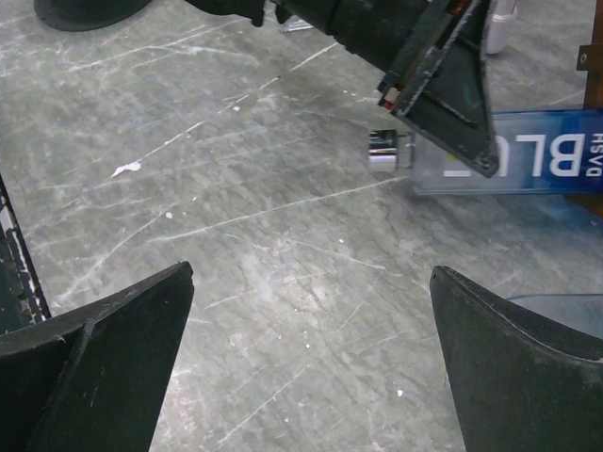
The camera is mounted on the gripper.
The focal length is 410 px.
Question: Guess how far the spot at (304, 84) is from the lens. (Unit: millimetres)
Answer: 461 millimetres

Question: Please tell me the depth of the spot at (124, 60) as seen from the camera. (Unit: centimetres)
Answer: 52.8 centimetres

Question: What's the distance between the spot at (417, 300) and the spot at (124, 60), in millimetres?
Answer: 463 millimetres

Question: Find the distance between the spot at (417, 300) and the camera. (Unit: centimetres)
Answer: 33.2 centimetres

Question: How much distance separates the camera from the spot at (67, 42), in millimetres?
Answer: 562 millimetres

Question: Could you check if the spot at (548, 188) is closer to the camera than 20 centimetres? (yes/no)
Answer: no

